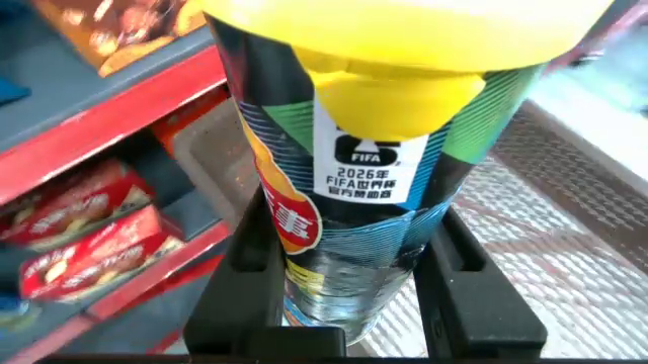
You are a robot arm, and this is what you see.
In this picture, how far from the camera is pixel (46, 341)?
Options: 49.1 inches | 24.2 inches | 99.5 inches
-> 24.2 inches
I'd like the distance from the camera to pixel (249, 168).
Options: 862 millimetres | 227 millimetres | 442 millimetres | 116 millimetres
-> 442 millimetres
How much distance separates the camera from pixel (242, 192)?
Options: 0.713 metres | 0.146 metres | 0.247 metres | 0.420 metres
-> 0.420 metres
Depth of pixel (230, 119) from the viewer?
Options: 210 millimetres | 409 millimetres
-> 409 millimetres
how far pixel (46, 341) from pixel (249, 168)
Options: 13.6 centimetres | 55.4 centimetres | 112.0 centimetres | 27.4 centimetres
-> 55.4 centimetres
